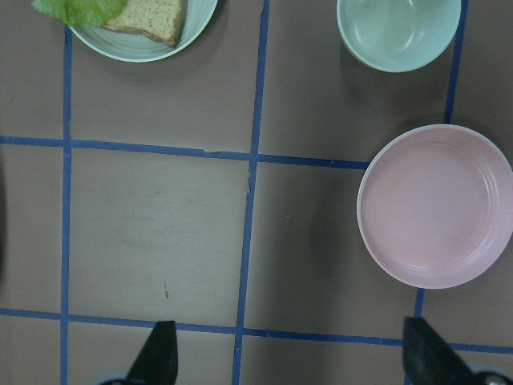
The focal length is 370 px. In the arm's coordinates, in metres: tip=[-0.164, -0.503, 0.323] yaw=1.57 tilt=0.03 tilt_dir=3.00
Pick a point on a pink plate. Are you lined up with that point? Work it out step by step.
Pink plate: at (435, 204)
Going straight down, the gripper lands at: (269, 215)
Gap right in the picture ≈ 0.218 m
Gap up in the picture ≈ 0.011 m
Picture right, in the arm's axes = (cos(yaw), sin(yaw)) = (cos(1.57), sin(1.57)) = (0.001, 1.000)
Picture up, in the arm's axes = (-sin(yaw), cos(yaw)) = (-1.000, 0.001)
Move = gap right × picture right + gap up × picture up = 0.218 × (0.001, 1.000) + 0.011 × (-1.000, 0.001) = (-0.011, 0.218) m
Target = tip + move = (-0.164, -0.503) + (-0.011, 0.218) = (-0.175, -0.285) m
Distance to move = √((-0.011)² + 0.218²) = 0.218 m
Lined up (within 0.02 m)? 0.218 ≥ 0.02, so no
